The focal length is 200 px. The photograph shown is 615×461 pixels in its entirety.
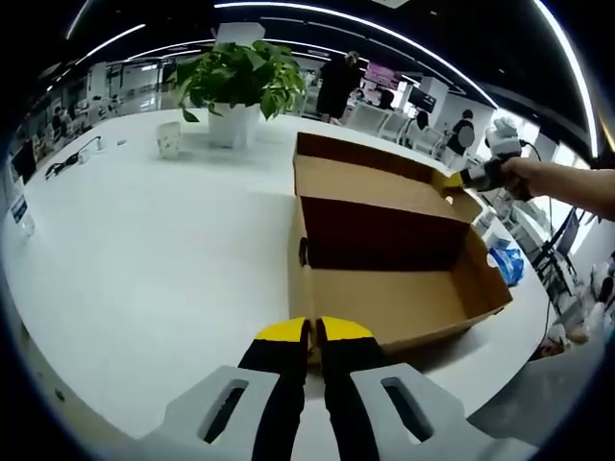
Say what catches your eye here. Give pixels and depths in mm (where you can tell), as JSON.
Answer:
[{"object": "brown cardboard shoe box", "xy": [384, 299], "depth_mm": 233}, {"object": "potted plant", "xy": [235, 82], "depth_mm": 325}, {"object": "white table", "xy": [163, 260], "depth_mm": 205}, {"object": "small white cup", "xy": [169, 140], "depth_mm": 360}, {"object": "blue bag", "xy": [506, 262]}]

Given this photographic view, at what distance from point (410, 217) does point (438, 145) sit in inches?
146.38

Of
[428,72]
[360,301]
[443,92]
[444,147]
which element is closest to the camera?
[360,301]

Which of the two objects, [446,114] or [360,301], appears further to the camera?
[446,114]

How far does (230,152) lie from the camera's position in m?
0.47

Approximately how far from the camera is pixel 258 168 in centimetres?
42.8

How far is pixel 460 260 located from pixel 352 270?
203mm

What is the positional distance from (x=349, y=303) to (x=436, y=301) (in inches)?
5.56

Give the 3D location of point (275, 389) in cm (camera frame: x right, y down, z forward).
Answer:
(-1.3, 5.5, 5.2)

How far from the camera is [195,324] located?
16.6 centimetres

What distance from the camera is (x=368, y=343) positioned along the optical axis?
0.08 meters

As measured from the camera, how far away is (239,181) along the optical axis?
1.226ft

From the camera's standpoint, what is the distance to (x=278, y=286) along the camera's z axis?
227mm

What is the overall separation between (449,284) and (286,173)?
0.39m

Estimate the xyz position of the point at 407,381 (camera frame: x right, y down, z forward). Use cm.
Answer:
(3.2, 5.2, 4.9)

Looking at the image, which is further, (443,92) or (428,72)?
(443,92)

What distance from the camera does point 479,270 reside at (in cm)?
23.9

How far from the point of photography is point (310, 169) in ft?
0.93
